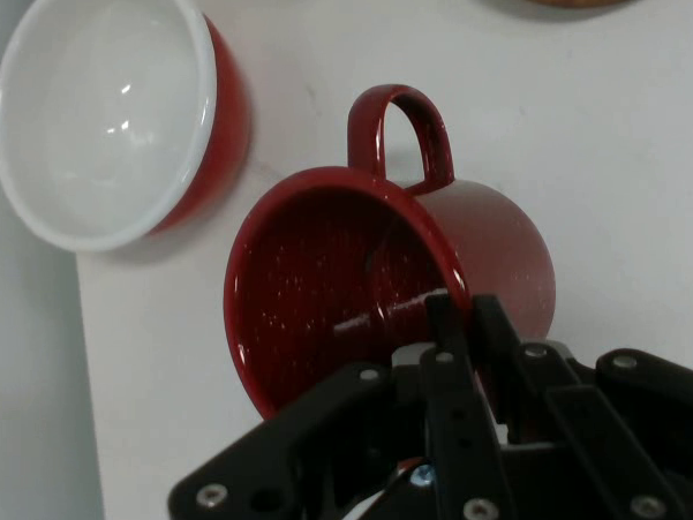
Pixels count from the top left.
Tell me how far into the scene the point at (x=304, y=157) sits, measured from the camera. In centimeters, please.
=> 34.3 centimeters or so.
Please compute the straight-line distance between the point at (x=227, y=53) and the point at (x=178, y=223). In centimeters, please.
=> Straight line: 8.9 centimeters.
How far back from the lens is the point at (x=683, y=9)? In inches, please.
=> 10.4 inches.
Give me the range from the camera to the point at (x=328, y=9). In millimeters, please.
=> Roughly 334 millimeters.
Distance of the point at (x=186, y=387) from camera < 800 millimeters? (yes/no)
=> Yes.
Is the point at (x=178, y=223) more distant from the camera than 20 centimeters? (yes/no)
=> Yes.
